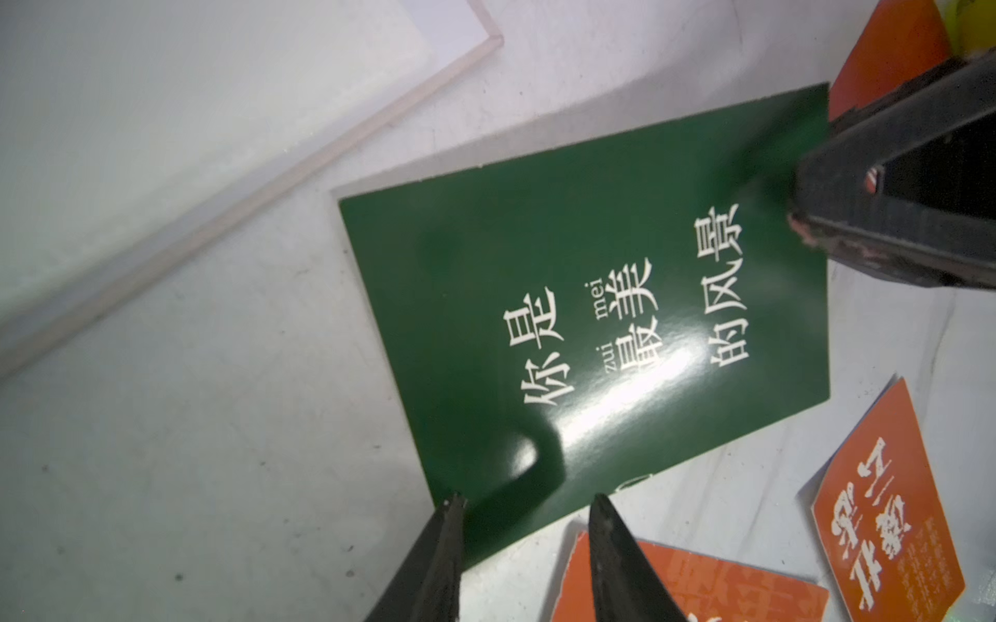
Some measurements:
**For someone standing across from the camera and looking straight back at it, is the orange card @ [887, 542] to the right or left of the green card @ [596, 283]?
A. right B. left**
B.

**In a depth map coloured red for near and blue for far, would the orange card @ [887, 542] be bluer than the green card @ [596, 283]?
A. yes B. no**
A.

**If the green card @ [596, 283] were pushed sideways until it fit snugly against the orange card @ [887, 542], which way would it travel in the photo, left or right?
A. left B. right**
B.

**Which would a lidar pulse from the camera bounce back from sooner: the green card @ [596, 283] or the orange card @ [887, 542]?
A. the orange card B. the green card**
B.

